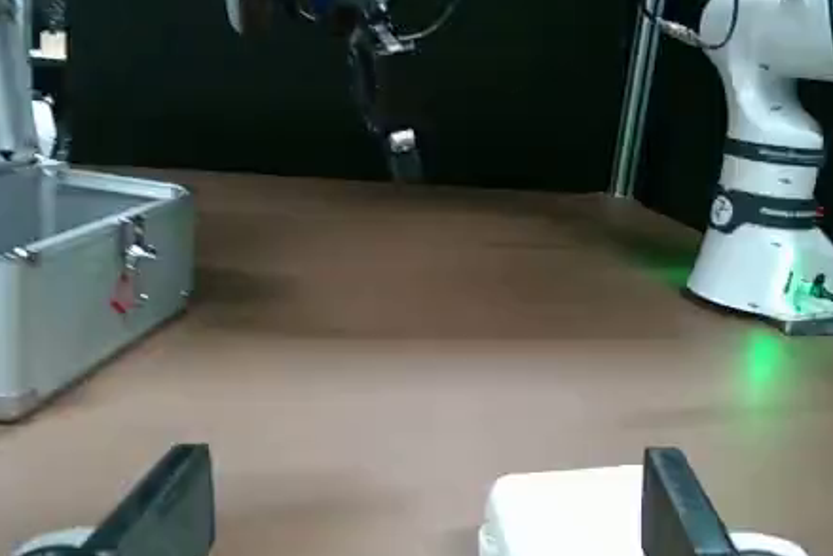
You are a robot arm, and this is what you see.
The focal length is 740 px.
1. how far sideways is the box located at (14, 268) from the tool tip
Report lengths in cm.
Left: 28.5cm
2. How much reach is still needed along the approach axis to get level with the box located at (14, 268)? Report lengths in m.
Approx. 0.300m
